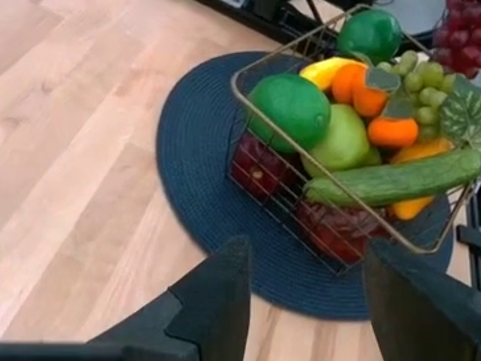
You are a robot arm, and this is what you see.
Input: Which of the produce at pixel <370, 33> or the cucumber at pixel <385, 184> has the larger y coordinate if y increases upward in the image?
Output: The produce
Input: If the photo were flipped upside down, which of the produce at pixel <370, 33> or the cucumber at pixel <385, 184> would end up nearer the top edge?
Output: The cucumber
